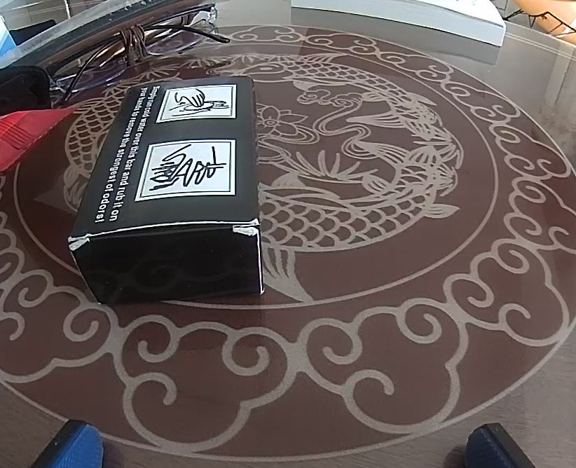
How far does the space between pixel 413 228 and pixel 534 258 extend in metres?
0.05

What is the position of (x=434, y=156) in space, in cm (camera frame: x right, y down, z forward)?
(7.2, -4.0, 20.4)

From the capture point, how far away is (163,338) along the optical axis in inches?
5.13

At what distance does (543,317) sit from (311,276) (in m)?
0.09

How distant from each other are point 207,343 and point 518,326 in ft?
0.35

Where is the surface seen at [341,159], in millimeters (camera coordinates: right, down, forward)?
(25, -35, 198)

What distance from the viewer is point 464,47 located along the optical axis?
334 mm

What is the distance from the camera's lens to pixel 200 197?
125 mm

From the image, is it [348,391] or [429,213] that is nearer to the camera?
[348,391]

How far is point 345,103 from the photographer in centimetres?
23.8

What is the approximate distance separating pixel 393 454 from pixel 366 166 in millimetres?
128

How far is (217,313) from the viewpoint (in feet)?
0.45

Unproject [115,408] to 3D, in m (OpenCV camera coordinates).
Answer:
(-0.051, 0.050, 0.113)

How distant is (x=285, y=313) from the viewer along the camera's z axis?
0.14 meters

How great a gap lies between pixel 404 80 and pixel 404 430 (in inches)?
8.96

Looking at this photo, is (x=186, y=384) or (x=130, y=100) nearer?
(x=186, y=384)

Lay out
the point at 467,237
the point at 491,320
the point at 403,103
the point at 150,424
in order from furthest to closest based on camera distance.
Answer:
the point at 403,103 → the point at 467,237 → the point at 491,320 → the point at 150,424

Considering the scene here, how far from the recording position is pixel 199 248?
122 mm

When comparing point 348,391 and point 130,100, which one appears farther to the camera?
point 130,100

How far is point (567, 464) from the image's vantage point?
0.323 ft

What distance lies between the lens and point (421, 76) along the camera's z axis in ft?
0.90

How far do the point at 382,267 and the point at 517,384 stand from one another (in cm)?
6.2

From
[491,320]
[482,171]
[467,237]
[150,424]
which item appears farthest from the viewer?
[482,171]
